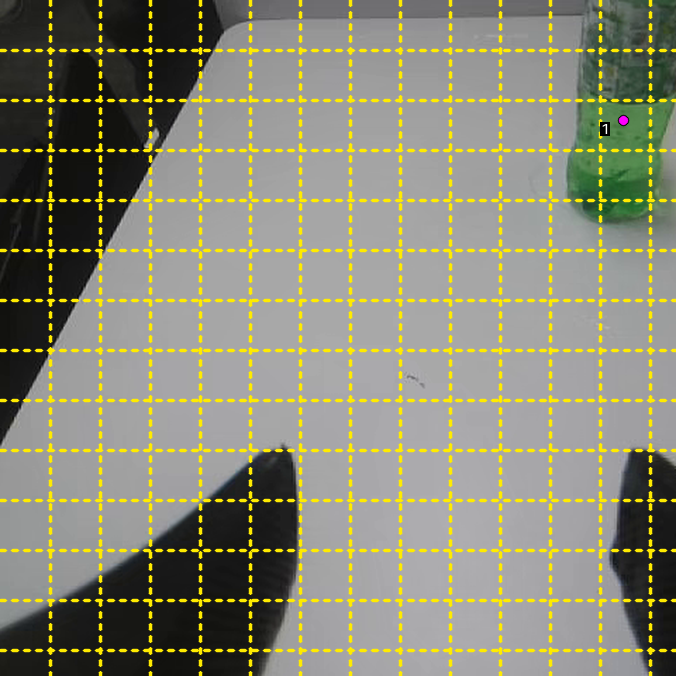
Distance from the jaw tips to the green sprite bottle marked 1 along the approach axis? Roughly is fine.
13 inches.
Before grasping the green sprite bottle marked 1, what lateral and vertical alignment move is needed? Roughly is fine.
Right: 4 inches, up: 2 inches.
